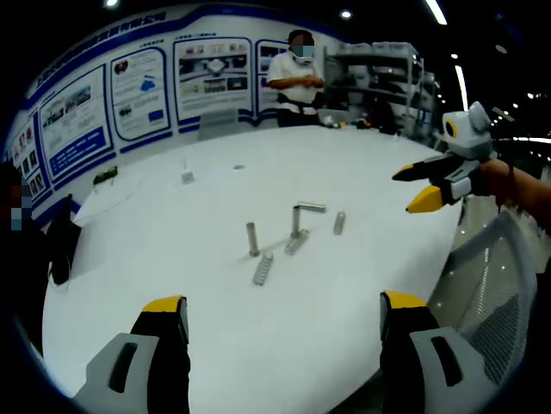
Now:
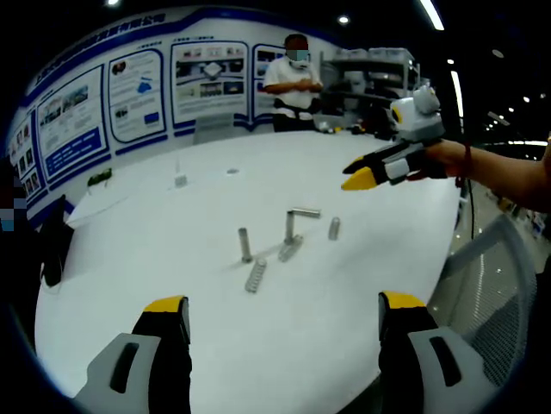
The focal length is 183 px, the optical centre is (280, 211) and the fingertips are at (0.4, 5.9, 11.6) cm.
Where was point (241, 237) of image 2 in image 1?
[249, 232]
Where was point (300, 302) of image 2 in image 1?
[306, 295]
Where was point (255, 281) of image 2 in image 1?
[263, 274]
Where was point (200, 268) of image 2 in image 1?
[207, 263]
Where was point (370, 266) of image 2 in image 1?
[374, 260]
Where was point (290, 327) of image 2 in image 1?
[293, 321]
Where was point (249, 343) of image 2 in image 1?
[255, 336]
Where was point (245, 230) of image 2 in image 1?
[253, 225]
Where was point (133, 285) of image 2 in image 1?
[138, 282]
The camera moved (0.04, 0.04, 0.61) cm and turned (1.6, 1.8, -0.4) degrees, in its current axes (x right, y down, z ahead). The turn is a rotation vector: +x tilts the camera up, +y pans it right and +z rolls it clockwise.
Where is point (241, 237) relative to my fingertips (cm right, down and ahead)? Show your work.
Match in image 1: (249, 232)
Lens distortion: small
Without the rotation = (249, 232) rotated by (-1.6, -1.8, 0.4) degrees = (243, 237)
Disparity in x = 243 - 241 = 2 px, too small to triangulate
Depth ≈ 23.8 cm
Right of the camera = (x - centre x) · depth / focal length = (241 - 280) · 23.8 / 183 = -5.1 cm
Down from the camera = (y - centre y) · depth / focal length = (237 - 211) · 23.8 / 183 = 3.4 cm
Offset = (right, down, depth) - fingertips = (-5.1, 3.4, 23.8) - (0.4, 5.9, 11.6) = (-5.5, -2.5, 12.2) cm
Between the fingers? no
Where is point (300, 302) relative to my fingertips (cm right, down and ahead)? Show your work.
Match in image 1: (306, 295)
Lens distortion: small
Without the rotation = (306, 295) rotated by (-1.6, -1.8, 0.4) degrees = (300, 301)
Disparity in y = 301 - 302 = -1 px, too small to triangulate
Depth ≈ 21.0 cm
Right of the camera ≈ 2.6 cm
Down from the camera ≈ 11.5 cm
Offset = (right, down, depth) - fingertips = (2.6, 11.5, 21.0) - (0.4, 5.9, 11.6) = (2.2, 5.6, 9.4) cm
Between the fingers? no
